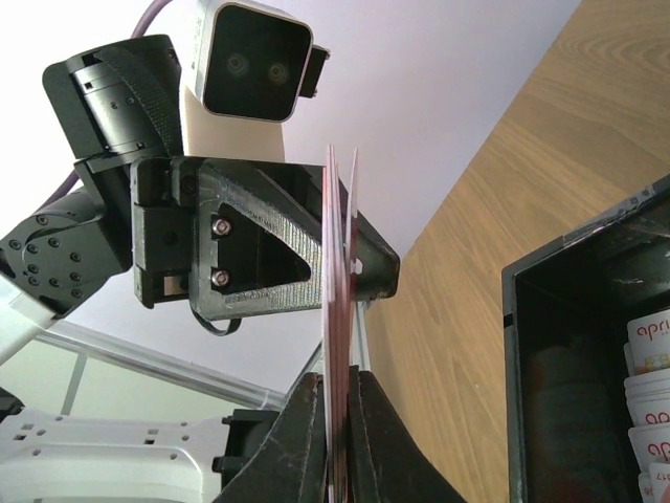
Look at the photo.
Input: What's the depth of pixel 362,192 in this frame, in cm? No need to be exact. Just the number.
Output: 57
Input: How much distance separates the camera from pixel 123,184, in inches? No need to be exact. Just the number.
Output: 10
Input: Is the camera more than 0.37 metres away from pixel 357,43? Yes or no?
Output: Yes
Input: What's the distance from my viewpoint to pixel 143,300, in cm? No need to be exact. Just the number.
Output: 17
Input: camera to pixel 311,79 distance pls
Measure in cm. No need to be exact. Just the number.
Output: 18
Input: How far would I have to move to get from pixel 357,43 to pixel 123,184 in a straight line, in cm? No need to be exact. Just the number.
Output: 34
